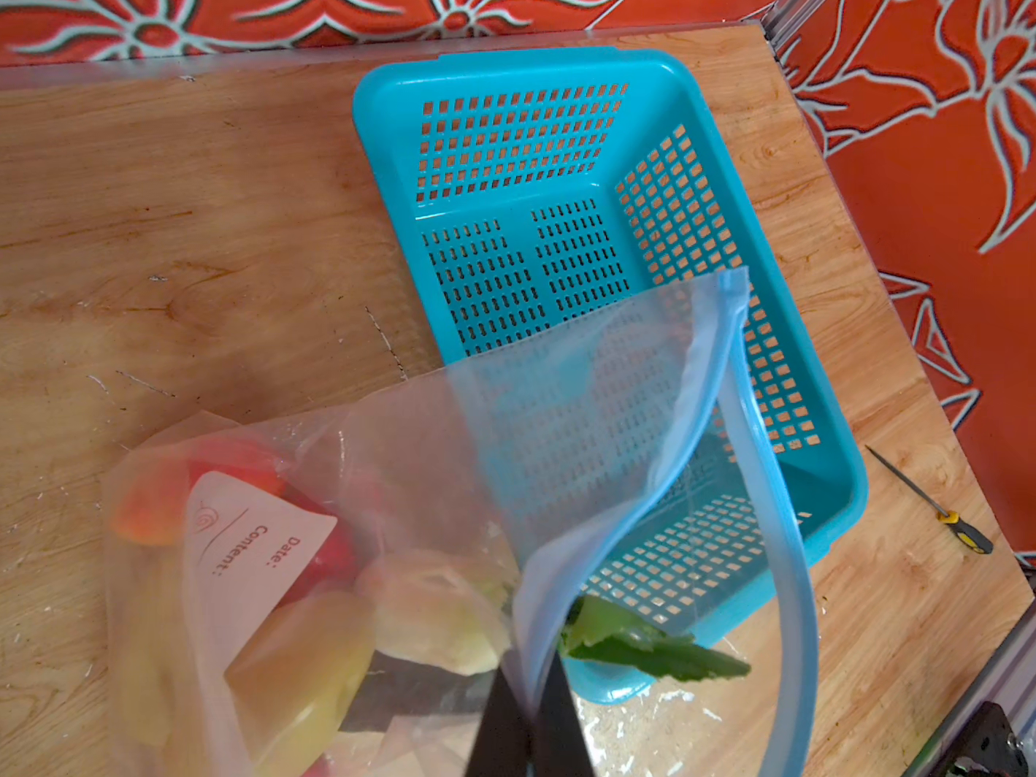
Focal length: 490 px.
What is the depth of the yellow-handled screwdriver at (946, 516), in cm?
53.6
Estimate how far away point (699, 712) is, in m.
0.380
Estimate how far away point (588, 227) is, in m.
0.440
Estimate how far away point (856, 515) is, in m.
0.338
